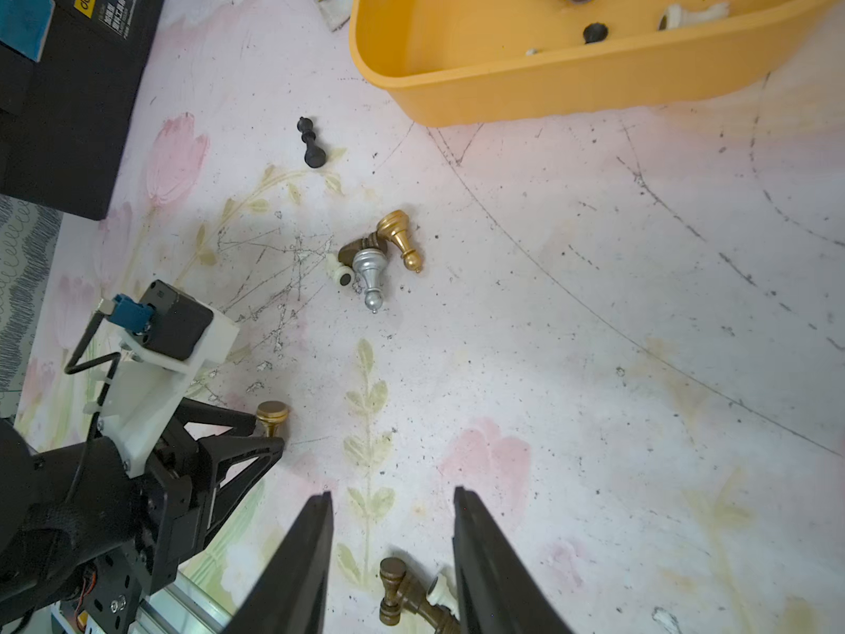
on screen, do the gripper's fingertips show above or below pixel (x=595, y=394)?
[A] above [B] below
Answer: [B] below
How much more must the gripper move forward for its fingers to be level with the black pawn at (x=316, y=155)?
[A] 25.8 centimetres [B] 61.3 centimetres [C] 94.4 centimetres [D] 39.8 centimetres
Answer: [A] 25.8 centimetres
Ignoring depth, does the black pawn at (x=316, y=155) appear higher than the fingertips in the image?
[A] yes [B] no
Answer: [A] yes
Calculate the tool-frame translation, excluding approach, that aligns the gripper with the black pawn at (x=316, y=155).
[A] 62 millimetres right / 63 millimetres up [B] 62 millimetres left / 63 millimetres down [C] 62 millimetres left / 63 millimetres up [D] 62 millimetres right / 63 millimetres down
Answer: [C] 62 millimetres left / 63 millimetres up
